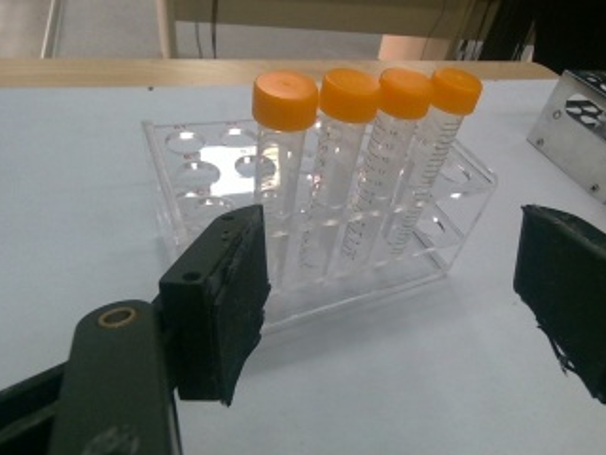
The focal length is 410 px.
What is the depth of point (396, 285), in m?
0.238
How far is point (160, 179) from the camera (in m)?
0.158
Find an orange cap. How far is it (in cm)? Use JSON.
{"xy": [285, 90], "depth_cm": 12.7}
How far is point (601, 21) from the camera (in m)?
1.186
